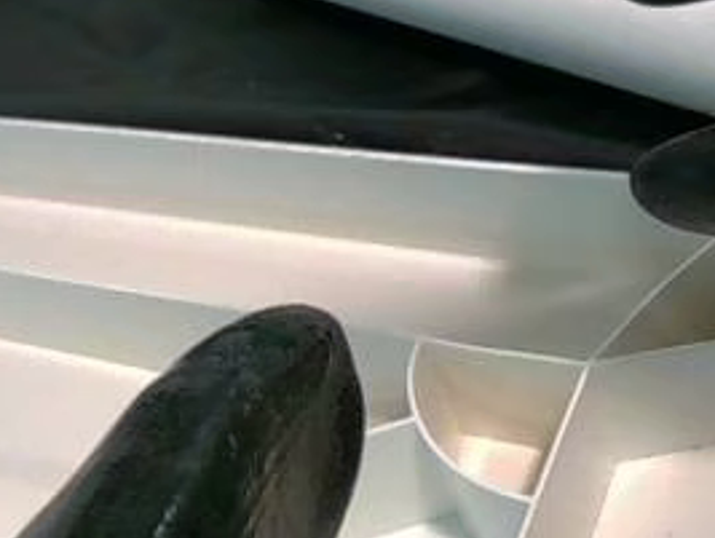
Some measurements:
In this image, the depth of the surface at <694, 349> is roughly 20 cm.
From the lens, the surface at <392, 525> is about 22 cm away.
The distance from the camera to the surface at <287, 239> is 29 cm.
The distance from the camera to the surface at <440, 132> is 30 cm.
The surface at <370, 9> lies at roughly 36 cm from the camera.
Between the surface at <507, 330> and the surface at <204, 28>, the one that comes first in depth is the surface at <507, 330>.
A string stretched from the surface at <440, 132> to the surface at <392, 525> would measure 13 cm.
